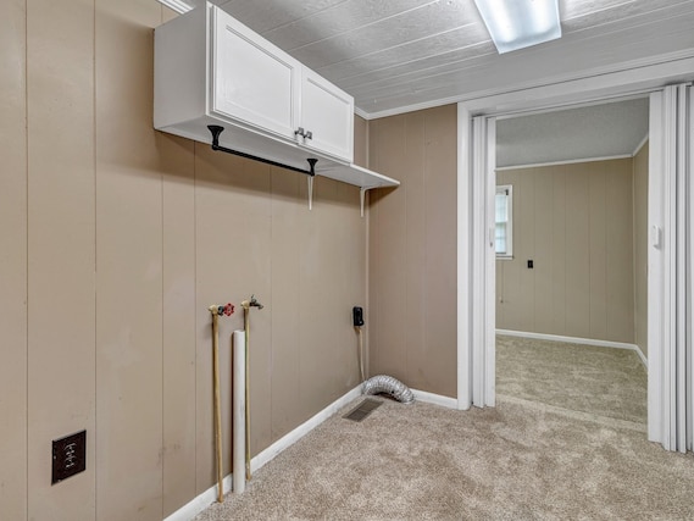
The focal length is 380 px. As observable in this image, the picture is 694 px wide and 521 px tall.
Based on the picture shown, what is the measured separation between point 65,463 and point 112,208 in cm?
89

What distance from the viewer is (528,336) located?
512 centimetres

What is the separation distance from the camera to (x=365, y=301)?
123 inches

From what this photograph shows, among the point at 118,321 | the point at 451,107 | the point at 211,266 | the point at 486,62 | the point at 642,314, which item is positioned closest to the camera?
the point at 118,321

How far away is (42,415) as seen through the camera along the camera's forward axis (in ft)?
4.11

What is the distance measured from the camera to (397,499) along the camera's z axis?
71.3 inches

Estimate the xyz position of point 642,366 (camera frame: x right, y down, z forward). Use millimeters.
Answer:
(2965, 1065, 3822)

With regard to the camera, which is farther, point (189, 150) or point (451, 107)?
point (451, 107)

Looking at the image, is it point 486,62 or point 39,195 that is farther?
point 486,62

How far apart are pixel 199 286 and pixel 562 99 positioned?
2.48m

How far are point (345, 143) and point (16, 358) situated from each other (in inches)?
67.5

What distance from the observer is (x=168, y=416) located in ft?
5.38

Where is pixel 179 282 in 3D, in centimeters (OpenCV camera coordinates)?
(-73, 10, 167)

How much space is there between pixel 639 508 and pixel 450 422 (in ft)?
3.48

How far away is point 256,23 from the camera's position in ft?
5.94

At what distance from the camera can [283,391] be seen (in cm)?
227

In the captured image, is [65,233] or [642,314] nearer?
[65,233]

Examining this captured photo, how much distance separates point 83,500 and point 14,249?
0.90 meters

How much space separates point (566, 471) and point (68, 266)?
2486 millimetres

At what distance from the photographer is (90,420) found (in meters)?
1.38

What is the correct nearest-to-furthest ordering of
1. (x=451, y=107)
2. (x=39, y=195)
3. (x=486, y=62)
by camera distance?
1. (x=39, y=195)
2. (x=486, y=62)
3. (x=451, y=107)

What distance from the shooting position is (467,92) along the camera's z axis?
8.64ft

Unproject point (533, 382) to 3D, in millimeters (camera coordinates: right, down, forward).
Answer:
(1660, 1084, 3391)
